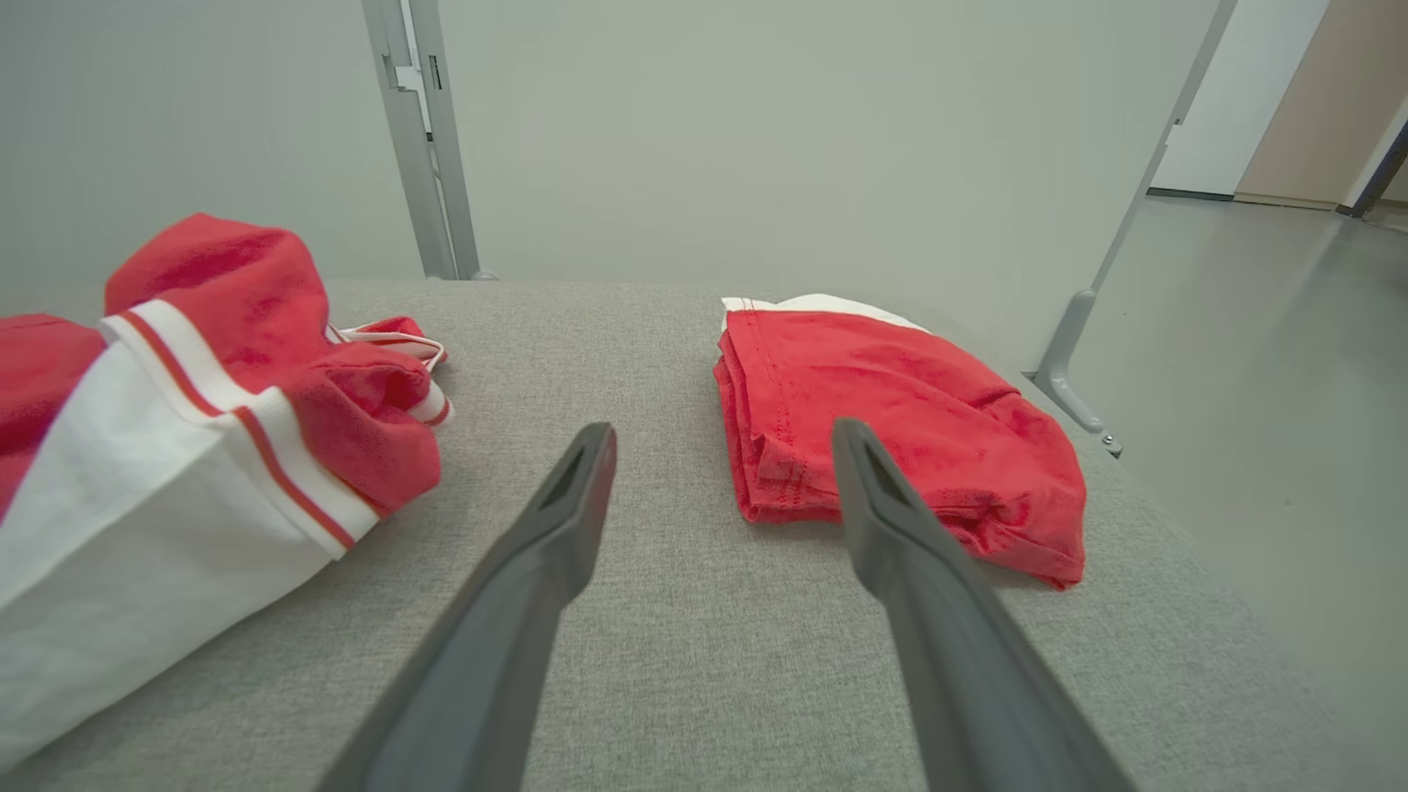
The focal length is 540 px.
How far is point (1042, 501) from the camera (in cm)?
21.2
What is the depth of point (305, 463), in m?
0.163
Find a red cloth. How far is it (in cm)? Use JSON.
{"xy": [814, 370], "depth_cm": 25.8}
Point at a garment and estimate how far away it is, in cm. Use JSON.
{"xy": [217, 443], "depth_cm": 13.9}
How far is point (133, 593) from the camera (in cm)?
14.2
